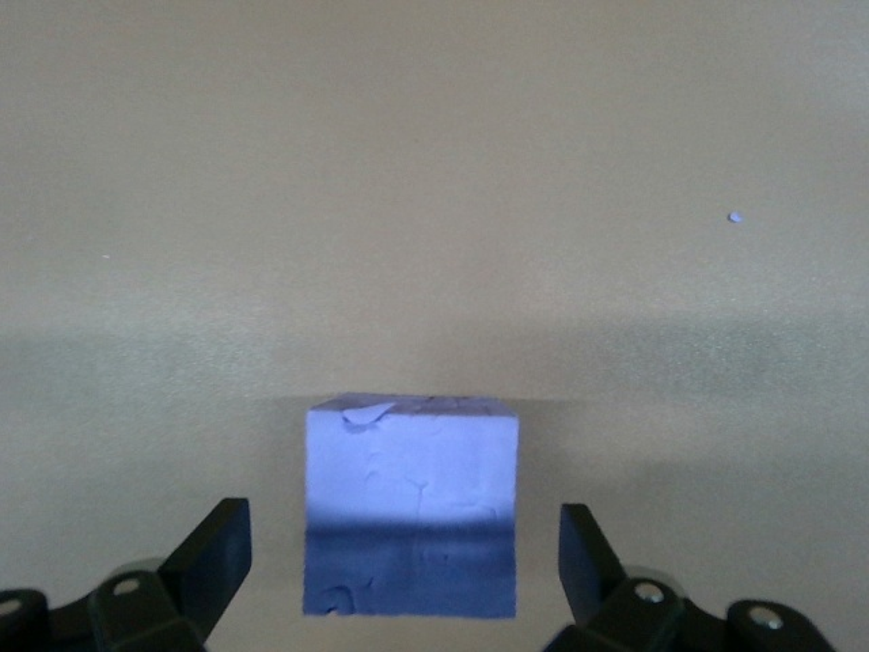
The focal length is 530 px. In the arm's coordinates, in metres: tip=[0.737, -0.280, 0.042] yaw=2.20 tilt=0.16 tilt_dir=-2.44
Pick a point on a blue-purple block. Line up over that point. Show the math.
Blue-purple block: at (412, 474)
Spot straight below the gripper: (405, 530)
Error right in the image ≈ 0.003 m
Error up in the image ≈ 0.020 m
Image right, in the arm's axes = (cos(yaw), sin(yaw)) = (cos(2.20), sin(2.20)) = (-0.589, 0.808)
Image up, in the arm's axes = (-sin(yaw), cos(yaw)) = (-0.808, -0.589)
Move = error right × image right + error up × image up = 0.003 × (-0.589, 0.808) + 0.020 × (-0.808, -0.589) = (-0.018, -0.009) m
New position = tip + move = (0.737, -0.280) + (-0.018, -0.009) = (0.719, -0.289) m
Length of the move = √((-0.018)² + (-0.009)²) = 0.02012 m
Already lined up (within 0.02 m)? 0.02012 ≥ 0.02, so no
